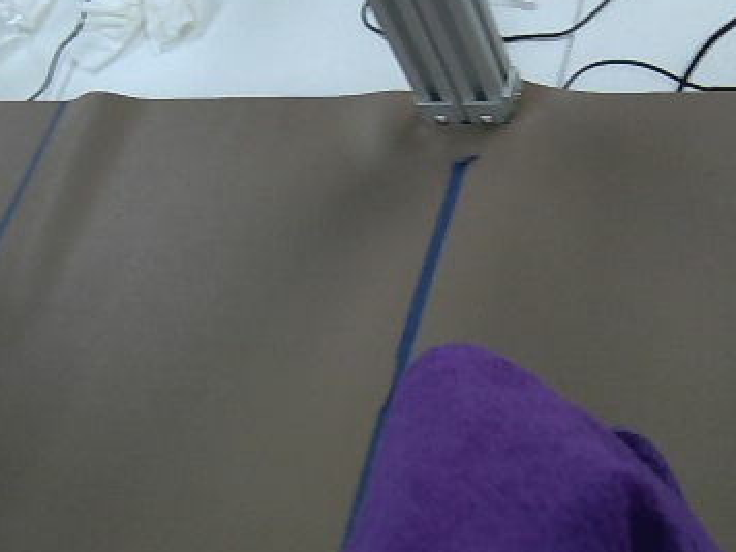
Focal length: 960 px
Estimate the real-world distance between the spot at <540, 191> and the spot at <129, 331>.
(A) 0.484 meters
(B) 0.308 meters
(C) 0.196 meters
B

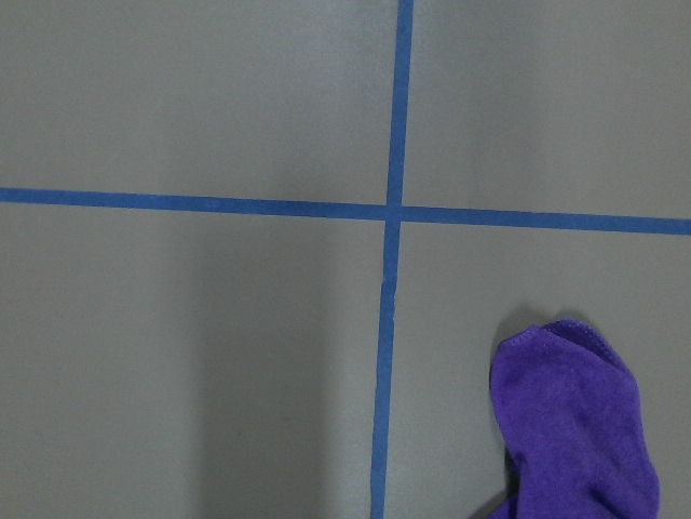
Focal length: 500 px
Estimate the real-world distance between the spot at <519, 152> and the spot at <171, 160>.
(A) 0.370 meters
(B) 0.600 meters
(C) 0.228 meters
C

